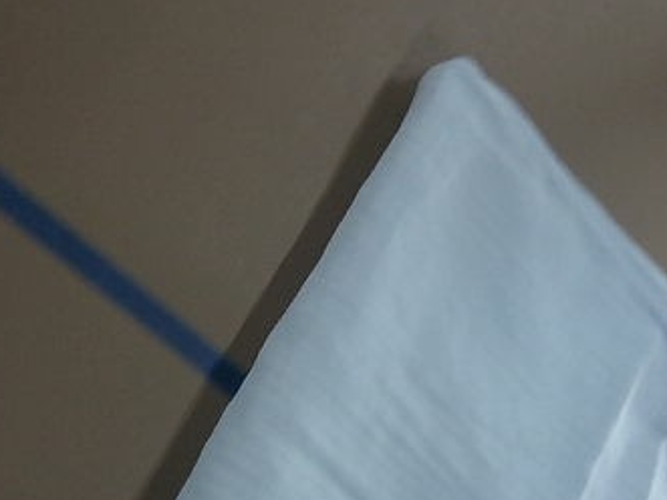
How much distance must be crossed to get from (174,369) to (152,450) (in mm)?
27

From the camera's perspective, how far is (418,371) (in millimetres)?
359

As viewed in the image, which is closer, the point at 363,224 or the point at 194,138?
the point at 194,138

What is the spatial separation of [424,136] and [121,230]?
12.8cm

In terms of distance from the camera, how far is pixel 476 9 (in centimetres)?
38.4

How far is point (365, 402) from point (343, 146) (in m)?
0.095

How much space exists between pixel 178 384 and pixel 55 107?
0.094 metres

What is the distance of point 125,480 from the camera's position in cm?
29.4

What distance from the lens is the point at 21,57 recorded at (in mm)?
282

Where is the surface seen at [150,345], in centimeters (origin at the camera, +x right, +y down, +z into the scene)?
(-5.9, 3.1, 30.0)

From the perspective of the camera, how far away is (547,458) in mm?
398

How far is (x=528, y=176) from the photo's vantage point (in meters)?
0.397

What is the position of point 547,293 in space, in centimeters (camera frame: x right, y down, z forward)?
(9.2, 1.9, 40.1)

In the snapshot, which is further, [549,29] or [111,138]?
[549,29]

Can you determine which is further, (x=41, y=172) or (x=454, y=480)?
(x=454, y=480)

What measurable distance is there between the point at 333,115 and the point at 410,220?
1.96 inches

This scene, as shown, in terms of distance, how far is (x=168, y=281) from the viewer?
30.5 centimetres

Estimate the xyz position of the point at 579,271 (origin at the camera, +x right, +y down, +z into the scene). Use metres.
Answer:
(0.109, 0.009, 0.412)

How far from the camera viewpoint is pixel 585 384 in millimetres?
412

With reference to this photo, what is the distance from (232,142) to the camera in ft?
1.050

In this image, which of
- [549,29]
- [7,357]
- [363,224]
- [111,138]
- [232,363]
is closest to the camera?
[7,357]

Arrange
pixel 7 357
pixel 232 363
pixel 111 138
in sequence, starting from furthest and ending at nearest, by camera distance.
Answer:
1. pixel 232 363
2. pixel 111 138
3. pixel 7 357
